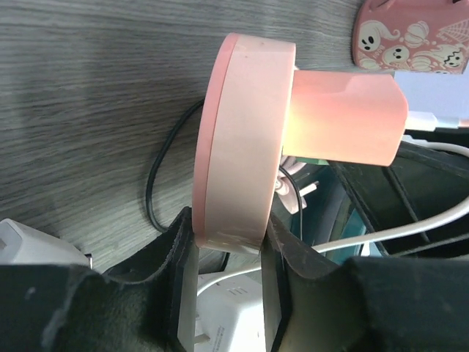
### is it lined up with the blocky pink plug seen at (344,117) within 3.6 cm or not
no

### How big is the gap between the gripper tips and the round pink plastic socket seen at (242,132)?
Looks like 6.5 cm.

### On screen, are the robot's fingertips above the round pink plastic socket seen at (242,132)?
No.

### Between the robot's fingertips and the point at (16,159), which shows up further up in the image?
In the image, the point at (16,159) appears further up.

